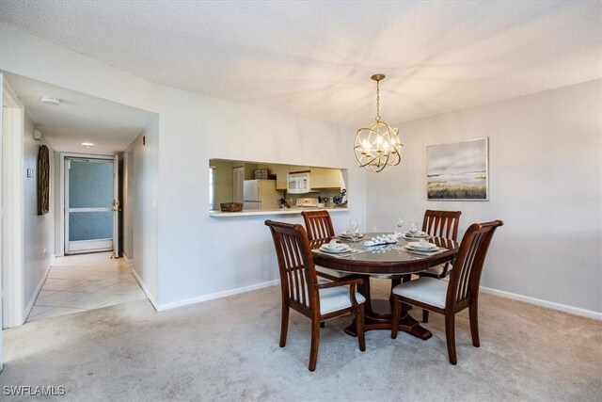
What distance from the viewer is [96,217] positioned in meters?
6.29

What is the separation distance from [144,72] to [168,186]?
110 cm

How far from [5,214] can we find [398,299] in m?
3.44

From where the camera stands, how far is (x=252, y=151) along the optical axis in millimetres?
3752

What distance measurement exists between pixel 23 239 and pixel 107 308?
1.01 metres

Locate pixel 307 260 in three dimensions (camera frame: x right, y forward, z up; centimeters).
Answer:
(4, 202, -40)

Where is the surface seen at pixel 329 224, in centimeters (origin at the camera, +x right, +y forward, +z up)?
(34, 354, -28)

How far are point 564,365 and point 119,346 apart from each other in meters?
3.27

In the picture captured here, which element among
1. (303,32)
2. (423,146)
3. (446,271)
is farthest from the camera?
(423,146)

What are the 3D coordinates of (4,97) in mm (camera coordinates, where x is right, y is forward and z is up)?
(-2294, 2334, 800)

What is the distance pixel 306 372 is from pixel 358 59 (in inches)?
94.9

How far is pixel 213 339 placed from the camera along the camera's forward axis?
2.50m

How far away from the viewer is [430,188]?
4.26 metres

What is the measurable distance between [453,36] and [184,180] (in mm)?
2762

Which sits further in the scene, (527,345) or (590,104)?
(590,104)

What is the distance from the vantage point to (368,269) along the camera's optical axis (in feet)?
6.78

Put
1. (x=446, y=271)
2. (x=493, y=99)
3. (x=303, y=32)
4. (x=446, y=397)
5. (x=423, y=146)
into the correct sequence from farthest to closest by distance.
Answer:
1. (x=423, y=146)
2. (x=493, y=99)
3. (x=446, y=271)
4. (x=303, y=32)
5. (x=446, y=397)

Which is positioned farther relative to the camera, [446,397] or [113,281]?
[113,281]

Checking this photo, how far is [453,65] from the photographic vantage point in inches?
103

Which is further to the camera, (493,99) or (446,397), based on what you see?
(493,99)

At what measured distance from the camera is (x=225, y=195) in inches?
293

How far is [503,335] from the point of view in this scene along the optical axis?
2547mm

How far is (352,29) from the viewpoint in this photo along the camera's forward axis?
206cm
